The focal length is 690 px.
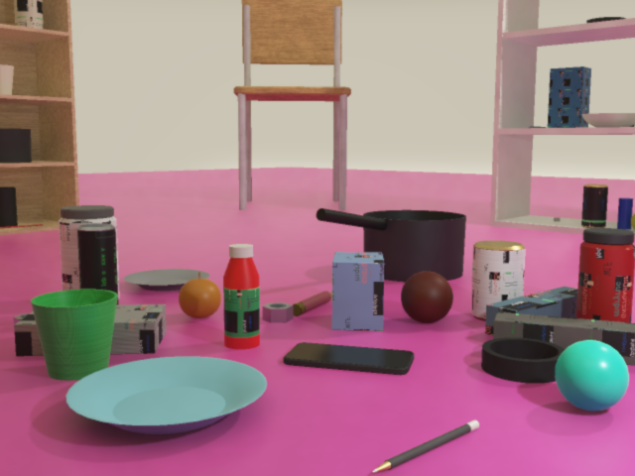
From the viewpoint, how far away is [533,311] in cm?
91.4

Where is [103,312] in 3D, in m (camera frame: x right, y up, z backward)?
(-0.230, -0.081, -0.746)

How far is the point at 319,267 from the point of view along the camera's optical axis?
142.4cm

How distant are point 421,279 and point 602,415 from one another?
351mm

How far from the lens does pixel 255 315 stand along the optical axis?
0.861 metres

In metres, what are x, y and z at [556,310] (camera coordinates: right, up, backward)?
(0.329, -0.101, -0.950)

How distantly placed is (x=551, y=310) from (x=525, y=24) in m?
1.471

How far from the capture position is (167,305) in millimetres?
1085

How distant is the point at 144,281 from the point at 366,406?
2.240 feet

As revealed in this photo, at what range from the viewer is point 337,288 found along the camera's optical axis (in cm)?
93.7

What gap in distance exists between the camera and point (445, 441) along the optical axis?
586 mm

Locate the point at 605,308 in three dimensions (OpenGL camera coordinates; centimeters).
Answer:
(37.0, -9.1, -88.3)

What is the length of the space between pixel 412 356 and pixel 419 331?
137 millimetres

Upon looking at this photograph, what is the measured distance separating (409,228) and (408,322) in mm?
307

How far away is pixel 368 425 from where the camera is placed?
24.69 inches

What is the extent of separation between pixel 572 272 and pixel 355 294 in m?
0.636

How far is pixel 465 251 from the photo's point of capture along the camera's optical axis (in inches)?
64.49

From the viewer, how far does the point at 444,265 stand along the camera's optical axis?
4.191 feet
